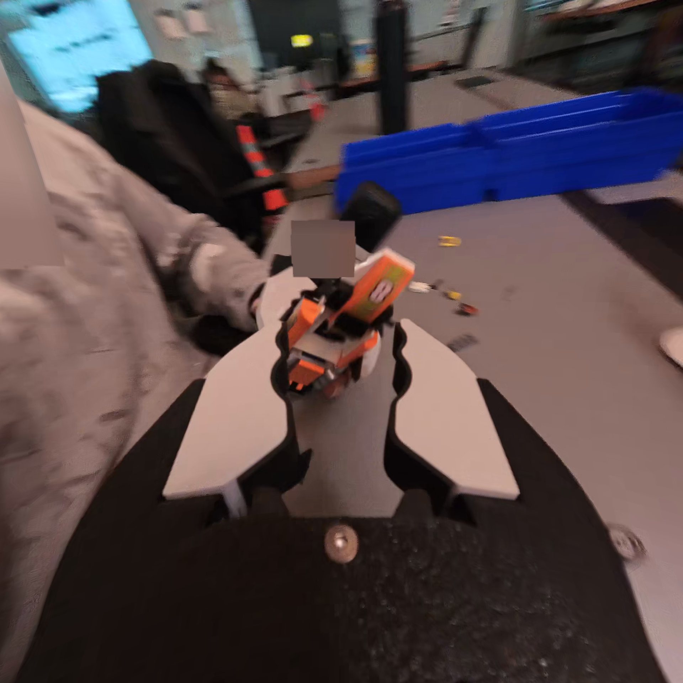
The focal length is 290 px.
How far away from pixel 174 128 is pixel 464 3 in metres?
5.17

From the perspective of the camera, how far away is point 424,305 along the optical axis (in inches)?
15.31

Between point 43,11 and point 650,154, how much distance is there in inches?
281.40

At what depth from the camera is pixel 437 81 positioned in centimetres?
134.9

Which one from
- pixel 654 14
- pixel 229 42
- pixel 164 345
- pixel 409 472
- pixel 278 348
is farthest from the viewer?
pixel 229 42

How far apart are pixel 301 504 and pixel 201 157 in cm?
115.1

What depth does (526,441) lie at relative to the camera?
2.82 inches

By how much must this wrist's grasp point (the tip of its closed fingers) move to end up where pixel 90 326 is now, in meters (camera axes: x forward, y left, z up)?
(0.105, 0.218, 0.005)

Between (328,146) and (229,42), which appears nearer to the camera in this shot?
(328,146)

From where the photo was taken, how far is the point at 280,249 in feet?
1.91

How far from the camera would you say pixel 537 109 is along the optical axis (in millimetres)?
590

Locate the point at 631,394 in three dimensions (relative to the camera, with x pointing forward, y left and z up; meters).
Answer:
(0.257, -0.260, -0.047)

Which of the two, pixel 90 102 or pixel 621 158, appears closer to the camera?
pixel 621 158

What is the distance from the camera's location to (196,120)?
997 millimetres

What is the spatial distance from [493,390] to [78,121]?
1980 millimetres

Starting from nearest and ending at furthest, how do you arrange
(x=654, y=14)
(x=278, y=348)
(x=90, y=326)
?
(x=278, y=348) → (x=90, y=326) → (x=654, y=14)

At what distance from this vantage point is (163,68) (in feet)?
2.77

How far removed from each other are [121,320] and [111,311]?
0.47 inches

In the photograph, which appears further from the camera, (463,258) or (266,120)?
(266,120)

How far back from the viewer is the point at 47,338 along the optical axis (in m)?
0.22

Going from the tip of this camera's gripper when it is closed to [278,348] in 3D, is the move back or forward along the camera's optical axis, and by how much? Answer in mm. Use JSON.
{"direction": "back", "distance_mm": 37}

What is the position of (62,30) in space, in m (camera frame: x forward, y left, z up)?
(4.084, 3.972, 4.433)

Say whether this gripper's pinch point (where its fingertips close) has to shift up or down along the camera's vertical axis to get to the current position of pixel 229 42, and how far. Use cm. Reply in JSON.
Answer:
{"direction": "up", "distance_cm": 477.8}

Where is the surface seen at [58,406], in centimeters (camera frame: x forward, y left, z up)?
(21.7, 21.4, -4.9)

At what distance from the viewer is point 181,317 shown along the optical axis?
18.00 inches

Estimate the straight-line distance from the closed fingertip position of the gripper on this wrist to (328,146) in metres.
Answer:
0.93

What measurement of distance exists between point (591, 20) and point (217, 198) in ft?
11.18
